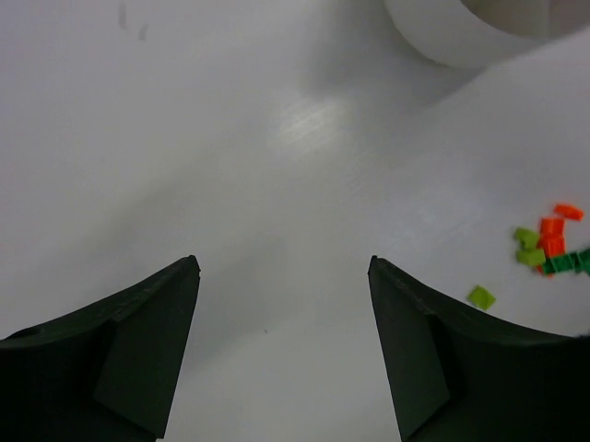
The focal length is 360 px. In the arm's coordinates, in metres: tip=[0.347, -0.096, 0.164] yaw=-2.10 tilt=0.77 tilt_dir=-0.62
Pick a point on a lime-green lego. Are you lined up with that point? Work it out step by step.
Lime-green lego: at (480, 296)
Going straight down, the gripper lands at: (273, 224)
Error right in the image ≈ 0.192 m
Error up in the image ≈ -0.074 m
Image right, in the arm's axes = (cos(yaw), sin(yaw)) = (cos(-2.10), sin(-2.10)) = (-0.505, -0.863)
Image up, in the arm's axes = (-sin(yaw), cos(yaw)) = (0.863, -0.505)
Move = error right · image right + error up · image up = 0.192 · (-0.505, -0.863) + (-0.074) · (0.863, -0.505) = (-0.161, -0.128) m
Goal = tip + move = (0.347, -0.096) + (-0.161, -0.128) = (0.186, -0.224) m
Length of the move = √((-0.161)² + (-0.128)²) = 0.206 m
Lined up (within 0.02 m)? 0.206 ≥ 0.02, so no
